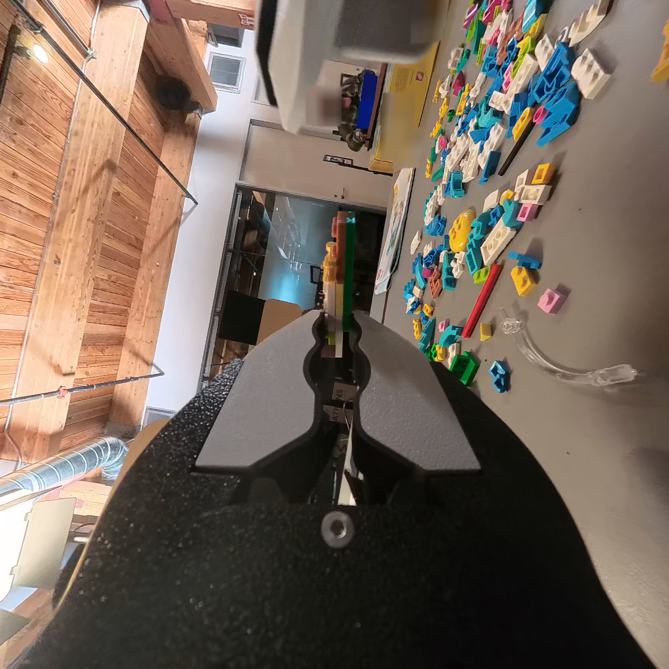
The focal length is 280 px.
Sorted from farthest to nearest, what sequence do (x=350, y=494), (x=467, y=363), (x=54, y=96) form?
(x=54, y=96)
(x=350, y=494)
(x=467, y=363)

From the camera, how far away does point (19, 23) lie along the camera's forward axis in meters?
2.067

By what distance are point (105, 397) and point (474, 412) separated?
4.615 metres

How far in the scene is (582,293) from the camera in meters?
0.104

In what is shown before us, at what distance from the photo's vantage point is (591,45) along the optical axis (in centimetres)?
12.0

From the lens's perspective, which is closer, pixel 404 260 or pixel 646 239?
pixel 646 239

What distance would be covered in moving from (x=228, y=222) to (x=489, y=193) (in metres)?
4.357

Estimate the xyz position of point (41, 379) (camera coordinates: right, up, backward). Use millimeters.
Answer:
(-2612, -400, -2506)

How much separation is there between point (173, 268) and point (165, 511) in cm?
453.0

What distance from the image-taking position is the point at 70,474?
224.9 cm

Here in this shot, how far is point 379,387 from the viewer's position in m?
0.085

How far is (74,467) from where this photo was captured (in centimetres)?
227.7

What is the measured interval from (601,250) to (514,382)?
6.2 centimetres

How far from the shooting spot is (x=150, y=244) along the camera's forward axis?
12.463 ft

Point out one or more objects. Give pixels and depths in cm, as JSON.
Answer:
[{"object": "tabletop", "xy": [597, 434], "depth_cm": 8.9}, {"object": "half-built lego model", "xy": [340, 275], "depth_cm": 11.1}]

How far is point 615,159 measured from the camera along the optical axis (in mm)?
100

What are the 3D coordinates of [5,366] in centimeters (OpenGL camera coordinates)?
(-279.0, -26.8, -238.2)

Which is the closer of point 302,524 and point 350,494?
point 302,524
